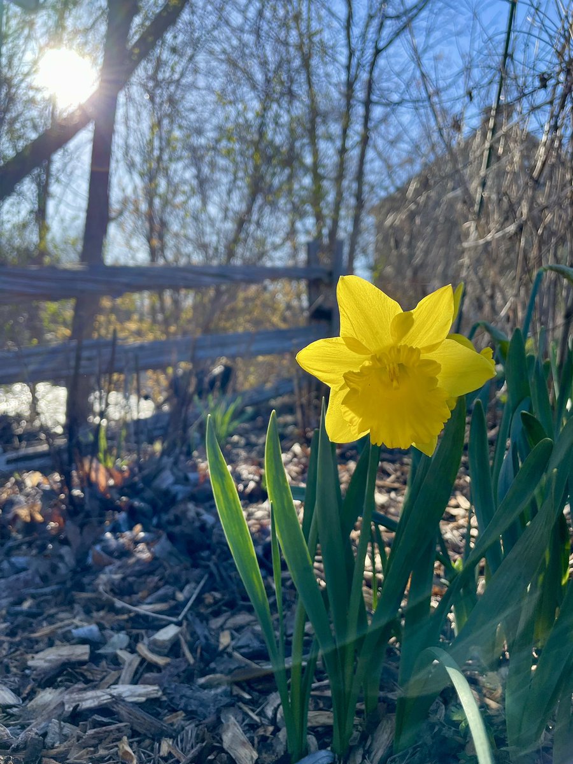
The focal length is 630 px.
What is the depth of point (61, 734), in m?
0.385
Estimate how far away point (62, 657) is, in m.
0.453
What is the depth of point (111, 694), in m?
0.414
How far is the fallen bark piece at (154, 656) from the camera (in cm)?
45.5
